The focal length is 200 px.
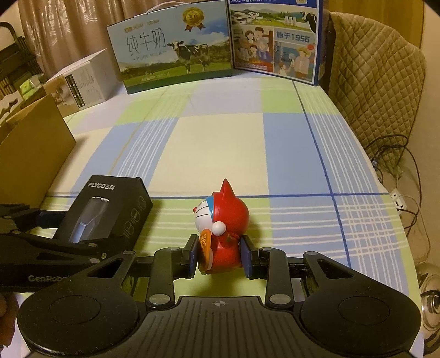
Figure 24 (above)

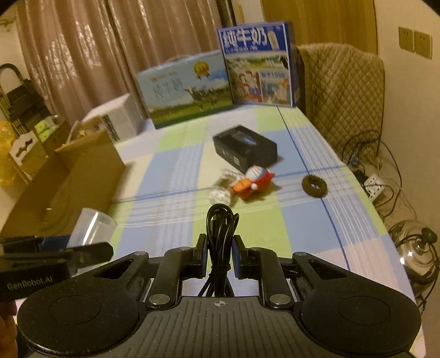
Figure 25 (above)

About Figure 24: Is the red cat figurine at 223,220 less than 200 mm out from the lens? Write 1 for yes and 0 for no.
1
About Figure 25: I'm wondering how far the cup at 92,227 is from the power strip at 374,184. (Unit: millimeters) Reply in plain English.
About 812 mm.
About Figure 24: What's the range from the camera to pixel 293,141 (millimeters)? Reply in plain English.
I'd estimate 273 mm.
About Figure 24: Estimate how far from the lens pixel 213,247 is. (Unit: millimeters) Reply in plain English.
About 127 mm.
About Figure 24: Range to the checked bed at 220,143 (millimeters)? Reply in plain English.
The camera is 285 mm from the checked bed at 220,143.
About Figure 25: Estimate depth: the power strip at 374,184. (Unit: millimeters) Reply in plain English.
Somewhere near 594 mm.
